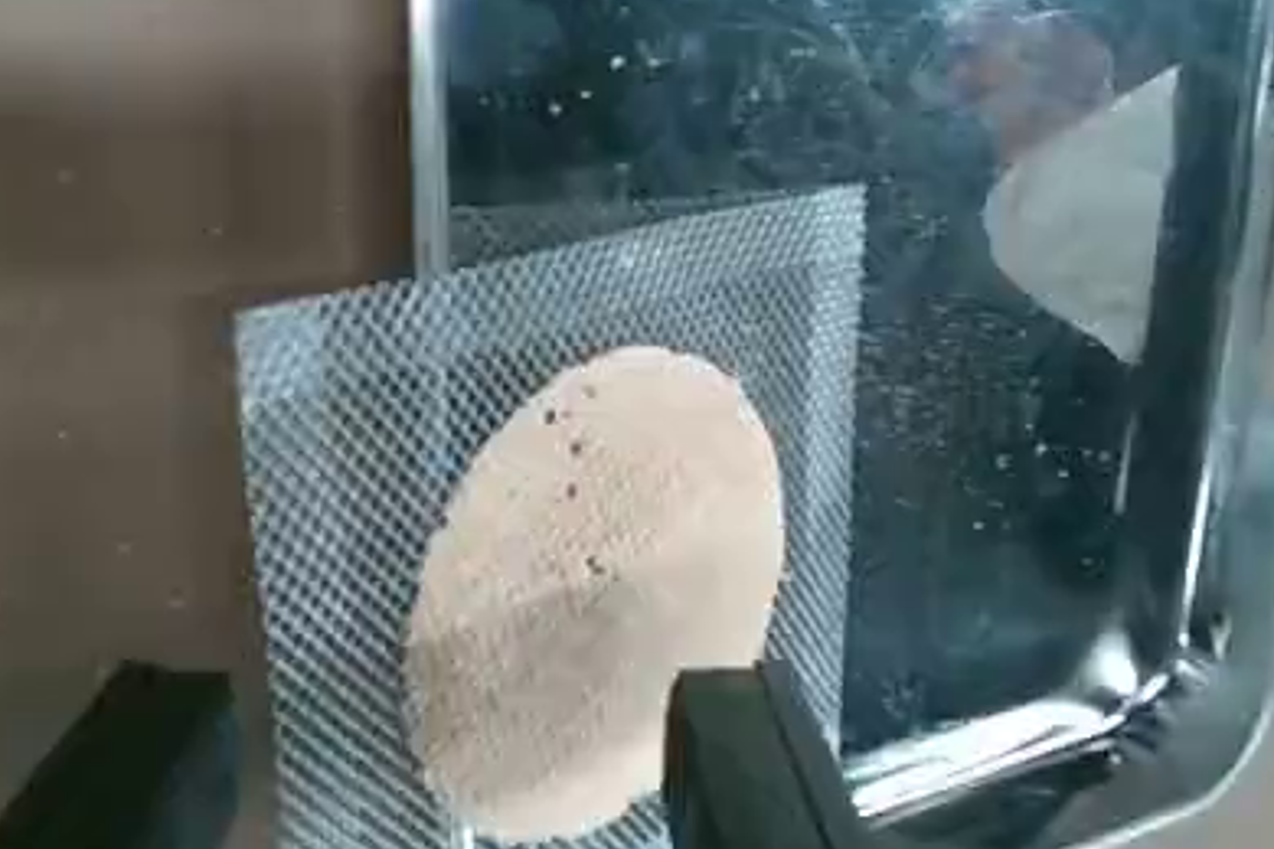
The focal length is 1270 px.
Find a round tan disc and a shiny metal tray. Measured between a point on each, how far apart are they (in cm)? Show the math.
Round tan disc: pixel (596, 592), depth ~ 20.1 cm
Shiny metal tray: pixel (429, 1), depth ~ 18.1 cm
Offset in the image plane ~ 9.3 cm
Depth offset = 20.1 - 18.1 = 2.0 cm
Straight-line distance = sqrt(offset in the image plane**2 + depth offset**2) = sqrt(9.3**2 + 2.0**2) = 9.5 cm
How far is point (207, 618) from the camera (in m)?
0.193
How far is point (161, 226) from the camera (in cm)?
17.7
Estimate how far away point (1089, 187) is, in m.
0.251
